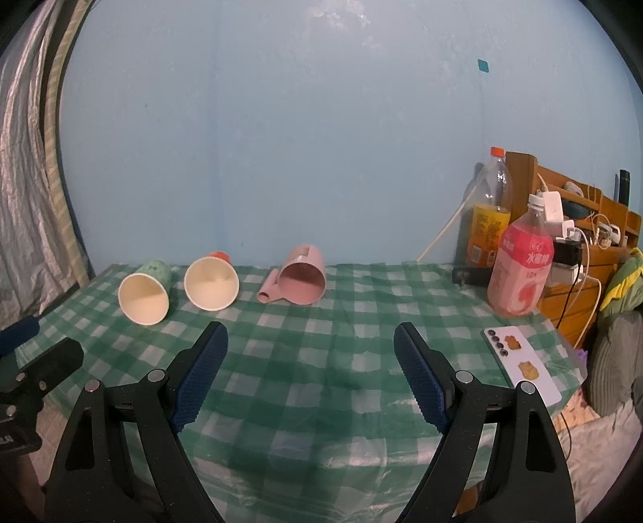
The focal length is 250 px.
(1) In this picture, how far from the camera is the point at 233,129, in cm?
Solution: 41.5 centimetres
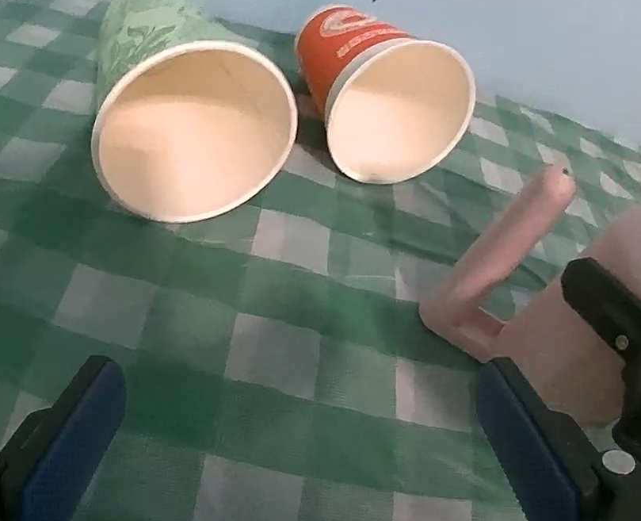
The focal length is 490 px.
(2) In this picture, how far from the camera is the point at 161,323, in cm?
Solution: 18.1 centimetres
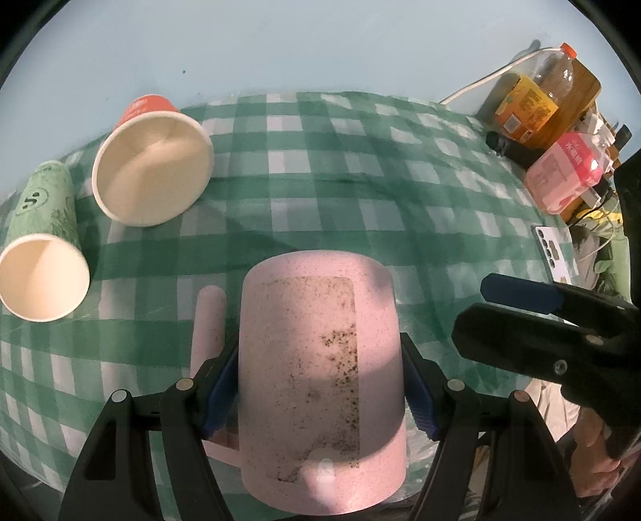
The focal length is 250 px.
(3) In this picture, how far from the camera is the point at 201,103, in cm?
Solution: 21.7 centimetres
